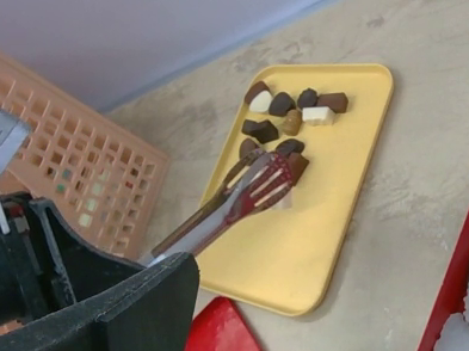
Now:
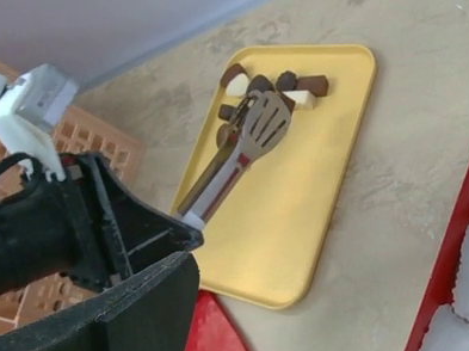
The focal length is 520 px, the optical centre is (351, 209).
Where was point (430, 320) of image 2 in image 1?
[441, 328]
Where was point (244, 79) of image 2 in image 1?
[267, 96]
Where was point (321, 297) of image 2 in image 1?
[337, 306]
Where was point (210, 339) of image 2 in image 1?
[228, 345]
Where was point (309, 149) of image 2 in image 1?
[328, 163]
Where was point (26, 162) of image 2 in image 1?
moved
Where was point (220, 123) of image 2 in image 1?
[242, 138]
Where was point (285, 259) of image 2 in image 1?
[303, 268]
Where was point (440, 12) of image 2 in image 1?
[457, 33]
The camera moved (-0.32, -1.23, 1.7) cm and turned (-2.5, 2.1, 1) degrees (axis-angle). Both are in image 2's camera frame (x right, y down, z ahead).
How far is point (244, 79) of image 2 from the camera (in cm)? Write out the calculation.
Match in image 1: (267, 96)
Lens distortion: small
Without the rotation = (267, 96) rotated by (2.5, -2.1, -1) degrees = (244, 73)
Parallax in y = 73 - 79 = -6 px, too small to triangulate
Estimated depth ~ 64.0 cm
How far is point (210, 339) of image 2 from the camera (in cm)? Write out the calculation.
Match in image 1: (228, 345)
Lens distortion: small
Without the rotation = (228, 345) rotated by (2.5, -2.1, -1) degrees = (211, 324)
Parallax in y = 324 - 339 = -15 px
Pixels from centre = 324 - 209 = 115 px
Depth = (focal length * move down - pixels from centre * move ahead) / parallax = (520 * (-1.23) - 115 * 1.7) / (-15) = (-639.6 - 195.5) / (-15) = -835.1 / (-15) = 55.7 cm
